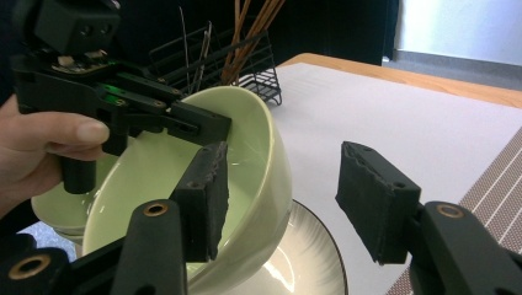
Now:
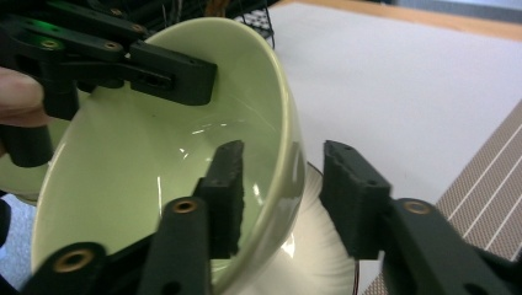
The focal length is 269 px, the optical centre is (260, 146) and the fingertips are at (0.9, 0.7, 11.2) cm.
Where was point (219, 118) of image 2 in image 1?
[231, 158]
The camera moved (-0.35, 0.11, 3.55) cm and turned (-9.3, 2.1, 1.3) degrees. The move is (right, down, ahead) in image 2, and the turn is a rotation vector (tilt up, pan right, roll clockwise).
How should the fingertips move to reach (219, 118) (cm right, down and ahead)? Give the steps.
In image 1: (231, 158)
Lens distortion: small
With the camera's turn undone = (231, 158) rotated by (9.3, -2.1, -1.3) degrees = (221, 115)
Shift in y = 115 − 118 = -3 px, too small to triangulate
Estimated depth ≈ 15.2 cm
Right of the camera = (x − centre x) × depth / focal length = (219 − 260) × 15.2 / 269 = -2.3 cm
Down from the camera = (y − centre y) × depth / focal length = (118 − 146) × 15.2 / 269 = -1.6 cm
Offset = (right, down, depth) − fingertips = (-2.3, -1.6, 15.2) − (0.9, 0.7, 11.2) = (-3.2, -2.3, 4.0) cm
Is that point where the fingertips would close? no
